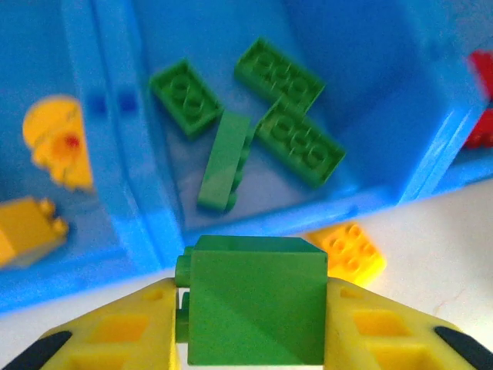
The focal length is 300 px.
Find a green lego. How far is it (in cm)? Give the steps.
Pixel: (179, 88)
Edge pixels: (166, 70), (208, 126)
Span in the image = sqrt((208 - 166)**2 + (126 - 70)**2) = 70 px
Real span ~ 4.9 cm
Distance = focal length * real span / span in the image = 300 * 4.9 / 70 = 21.0 cm
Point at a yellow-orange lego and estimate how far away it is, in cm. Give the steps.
Pixel: (29, 231)
Edge pixels: (33, 200), (33, 260)
Span in the image = 260 - 200 = 60 px
Real span ~ 3.7 cm
Distance = focal length * real span / span in the image = 300 * 3.7 / 60 = 18.5 cm
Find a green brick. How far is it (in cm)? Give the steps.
Pixel: (286, 131)
Edge pixels: (266, 114), (332, 172)
Span in the image = sqrt((332 - 266)**2 + (172 - 114)**2) = 88 px
Real span ~ 6.3 cm
Distance = focal length * real span / span in the image = 300 * 6.3 / 88 = 21.5 cm
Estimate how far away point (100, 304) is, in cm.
19.7
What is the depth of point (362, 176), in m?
0.21
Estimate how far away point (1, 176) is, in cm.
19.8
